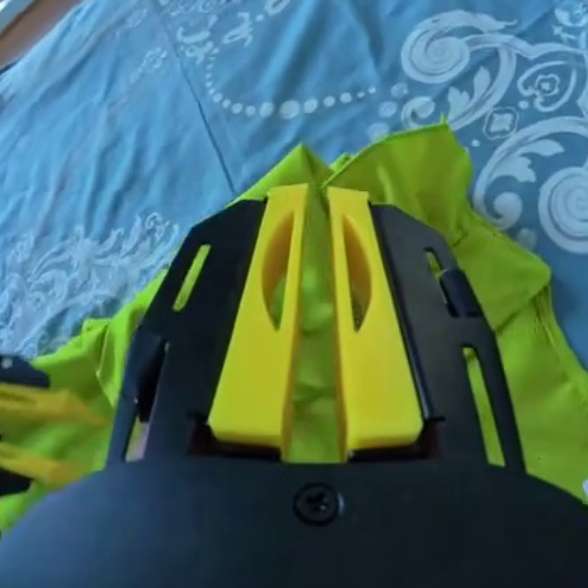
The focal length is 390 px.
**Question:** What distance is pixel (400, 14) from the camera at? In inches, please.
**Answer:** 12.6

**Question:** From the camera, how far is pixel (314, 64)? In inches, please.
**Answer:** 13.4

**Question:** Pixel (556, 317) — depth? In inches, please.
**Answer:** 9.4

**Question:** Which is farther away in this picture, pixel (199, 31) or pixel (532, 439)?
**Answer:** pixel (199, 31)

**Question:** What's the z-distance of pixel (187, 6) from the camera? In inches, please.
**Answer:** 16.7

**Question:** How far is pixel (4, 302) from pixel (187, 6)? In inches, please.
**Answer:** 18.0

